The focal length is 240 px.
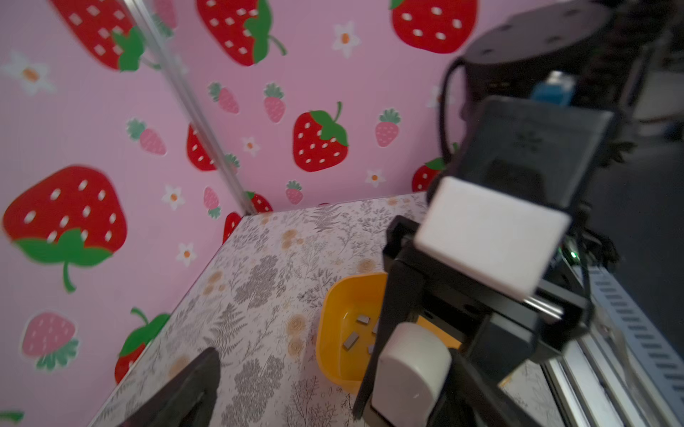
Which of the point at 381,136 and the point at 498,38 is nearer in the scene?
the point at 498,38

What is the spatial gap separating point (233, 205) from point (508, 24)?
85.3cm

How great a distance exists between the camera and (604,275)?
0.364 metres

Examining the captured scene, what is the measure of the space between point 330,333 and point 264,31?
2.103 ft

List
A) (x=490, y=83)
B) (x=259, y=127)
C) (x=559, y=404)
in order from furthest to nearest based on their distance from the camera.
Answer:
1. (x=259, y=127)
2. (x=559, y=404)
3. (x=490, y=83)

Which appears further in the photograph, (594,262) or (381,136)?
(381,136)

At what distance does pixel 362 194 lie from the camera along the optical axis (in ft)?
2.531

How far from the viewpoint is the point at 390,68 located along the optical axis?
0.563 metres

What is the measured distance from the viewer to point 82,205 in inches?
18.44

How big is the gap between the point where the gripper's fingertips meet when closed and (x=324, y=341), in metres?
0.290

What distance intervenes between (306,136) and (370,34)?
0.278 meters

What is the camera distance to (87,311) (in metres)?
0.459

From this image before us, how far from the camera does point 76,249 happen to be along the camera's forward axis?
0.455m

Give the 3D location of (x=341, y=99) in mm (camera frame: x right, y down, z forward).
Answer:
(23, -302, 620)

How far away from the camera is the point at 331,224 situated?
66.8cm

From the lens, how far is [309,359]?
400mm

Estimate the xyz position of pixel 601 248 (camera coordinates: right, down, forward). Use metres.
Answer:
(0.440, 0.038, 0.390)

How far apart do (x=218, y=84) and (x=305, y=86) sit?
0.253m

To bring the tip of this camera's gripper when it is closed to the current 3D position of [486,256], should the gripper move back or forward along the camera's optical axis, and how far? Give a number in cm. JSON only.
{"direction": "back", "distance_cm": 3.2}

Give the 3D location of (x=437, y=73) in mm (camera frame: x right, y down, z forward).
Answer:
(243, -325, 551)

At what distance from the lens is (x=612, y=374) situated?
282 millimetres

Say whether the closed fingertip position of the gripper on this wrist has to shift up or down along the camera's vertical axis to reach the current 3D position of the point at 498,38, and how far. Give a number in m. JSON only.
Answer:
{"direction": "up", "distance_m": 0.143}

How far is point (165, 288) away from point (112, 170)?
0.922 ft

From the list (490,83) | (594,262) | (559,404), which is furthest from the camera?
(594,262)

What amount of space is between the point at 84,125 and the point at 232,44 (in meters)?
0.362

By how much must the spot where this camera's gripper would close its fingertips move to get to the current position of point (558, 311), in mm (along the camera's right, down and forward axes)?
(108, -12, 19)

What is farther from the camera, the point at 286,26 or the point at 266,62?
the point at 266,62
